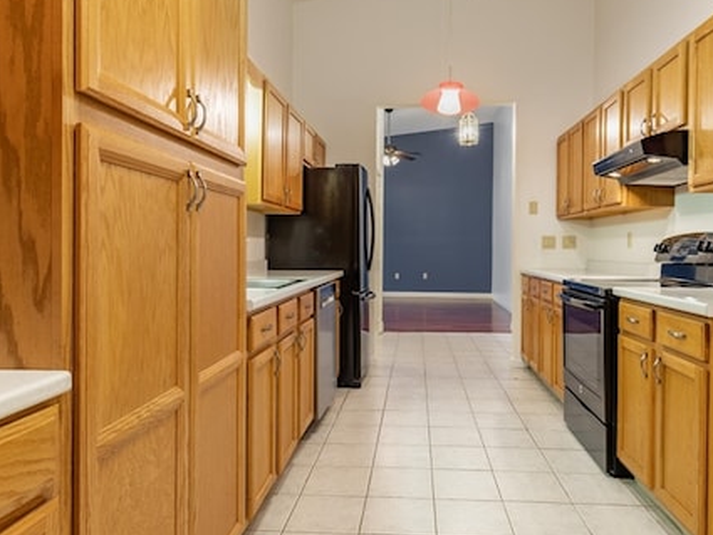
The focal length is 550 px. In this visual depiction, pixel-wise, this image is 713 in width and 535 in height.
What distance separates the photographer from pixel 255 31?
155 inches

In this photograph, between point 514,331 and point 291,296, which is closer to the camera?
point 291,296

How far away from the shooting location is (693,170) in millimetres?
2495

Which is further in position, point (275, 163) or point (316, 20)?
point (316, 20)

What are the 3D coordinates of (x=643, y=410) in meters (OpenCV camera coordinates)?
(1.16, 0.57, 2.23)

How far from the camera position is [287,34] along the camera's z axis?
16.2 ft

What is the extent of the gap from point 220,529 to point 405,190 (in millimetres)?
9473

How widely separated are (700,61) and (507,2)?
9.48 ft

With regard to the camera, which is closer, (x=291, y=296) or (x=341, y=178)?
(x=291, y=296)

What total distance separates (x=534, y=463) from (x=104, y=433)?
2.24m

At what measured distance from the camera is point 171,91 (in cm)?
127

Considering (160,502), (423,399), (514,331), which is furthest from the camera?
(514,331)

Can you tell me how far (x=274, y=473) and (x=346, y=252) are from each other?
6.63 feet

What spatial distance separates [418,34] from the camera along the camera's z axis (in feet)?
16.5

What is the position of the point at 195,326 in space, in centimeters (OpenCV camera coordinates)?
(-41, 15, 140)

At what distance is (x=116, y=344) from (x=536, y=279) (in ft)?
12.5

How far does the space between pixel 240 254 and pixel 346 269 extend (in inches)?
88.1

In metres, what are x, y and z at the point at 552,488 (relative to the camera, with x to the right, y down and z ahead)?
(0.85, 0.96, 2.42)

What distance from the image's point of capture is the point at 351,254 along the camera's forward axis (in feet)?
13.2

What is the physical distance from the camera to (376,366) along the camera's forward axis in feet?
15.9

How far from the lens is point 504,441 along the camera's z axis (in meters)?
2.99

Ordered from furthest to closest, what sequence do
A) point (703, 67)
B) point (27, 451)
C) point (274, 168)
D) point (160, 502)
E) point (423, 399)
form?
1. point (423, 399)
2. point (274, 168)
3. point (703, 67)
4. point (160, 502)
5. point (27, 451)

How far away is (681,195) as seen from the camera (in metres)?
3.24
